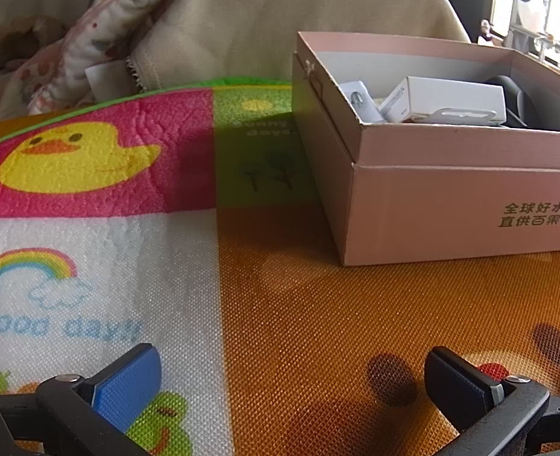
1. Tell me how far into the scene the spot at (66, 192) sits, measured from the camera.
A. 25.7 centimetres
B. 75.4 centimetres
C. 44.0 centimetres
A. 25.7 centimetres
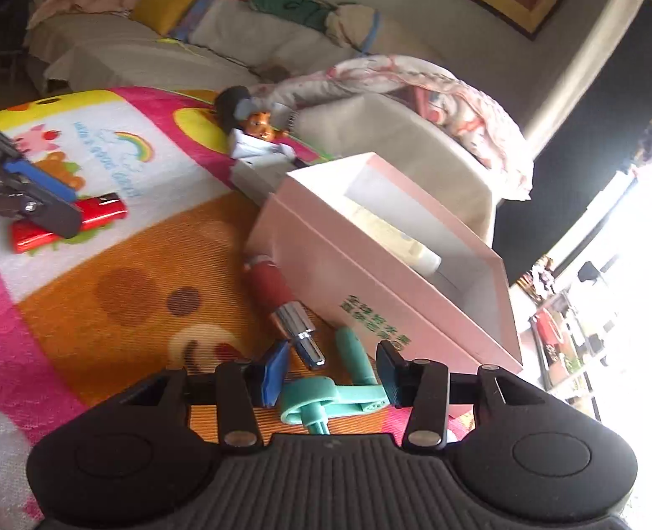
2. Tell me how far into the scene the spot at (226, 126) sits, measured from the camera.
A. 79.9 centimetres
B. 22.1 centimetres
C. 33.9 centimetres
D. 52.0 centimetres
C. 33.9 centimetres
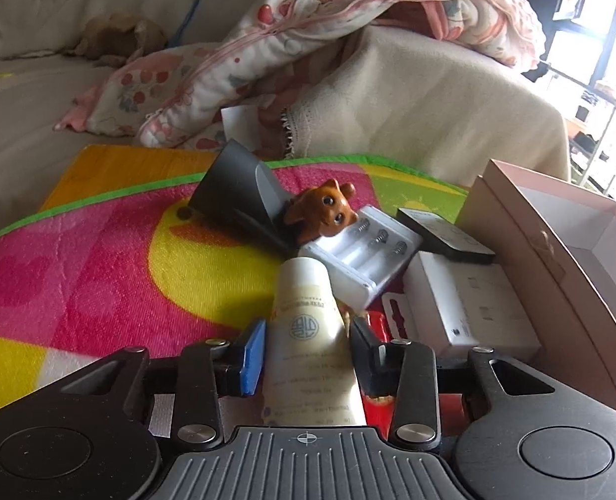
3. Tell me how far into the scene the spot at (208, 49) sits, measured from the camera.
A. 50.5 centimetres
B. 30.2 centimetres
A. 50.5 centimetres
